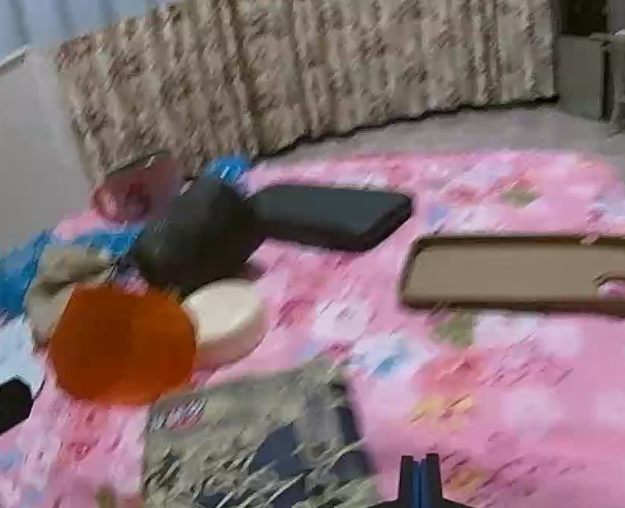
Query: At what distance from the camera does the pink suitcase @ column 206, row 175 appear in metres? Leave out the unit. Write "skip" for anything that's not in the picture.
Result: skip
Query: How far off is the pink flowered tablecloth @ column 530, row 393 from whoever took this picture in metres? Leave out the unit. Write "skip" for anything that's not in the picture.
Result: 0.17
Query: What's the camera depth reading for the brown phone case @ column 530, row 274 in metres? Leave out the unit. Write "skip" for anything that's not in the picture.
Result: 0.25
